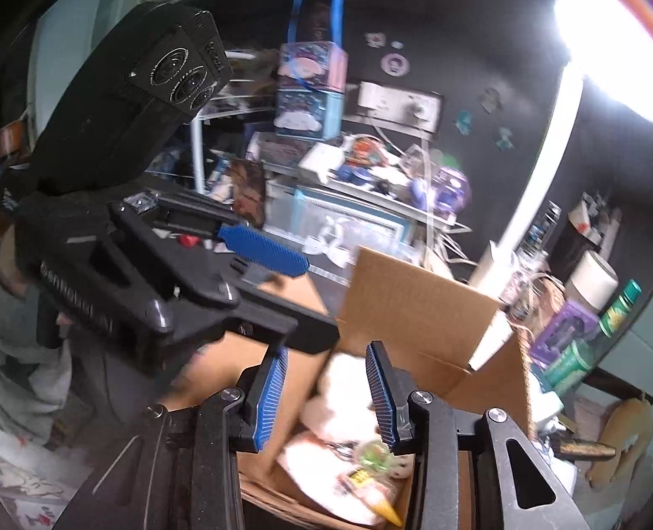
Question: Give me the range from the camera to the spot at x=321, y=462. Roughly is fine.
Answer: approximately 0.19 metres

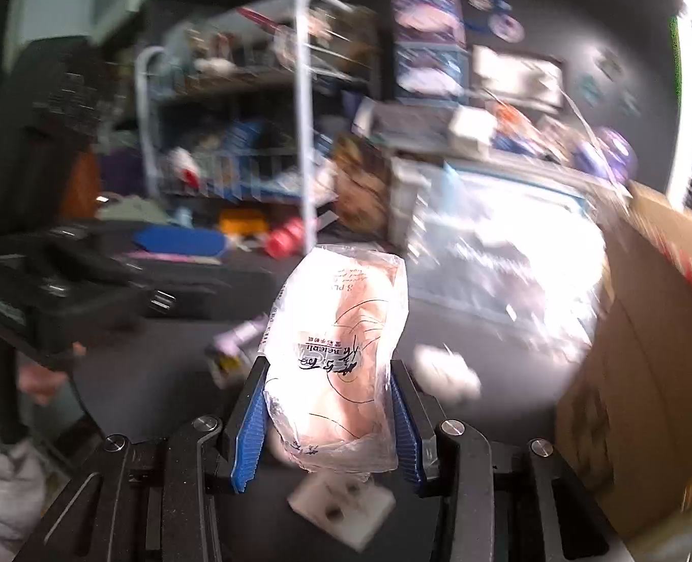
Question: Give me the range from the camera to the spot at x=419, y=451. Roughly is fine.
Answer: approximately 0.07 metres

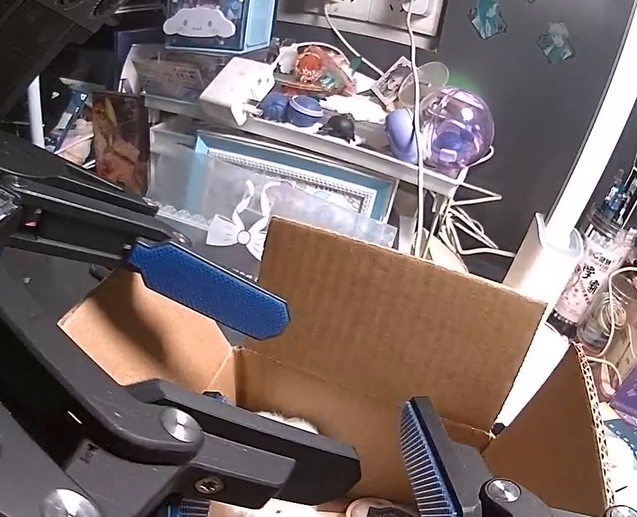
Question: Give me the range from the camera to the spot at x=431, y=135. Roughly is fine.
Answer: approximately 0.34 metres

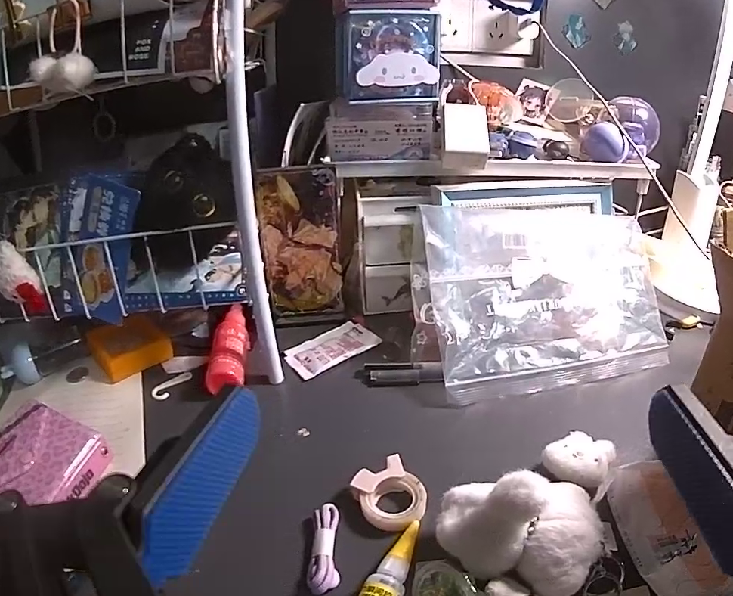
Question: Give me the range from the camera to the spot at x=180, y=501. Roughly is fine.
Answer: approximately 0.08 metres

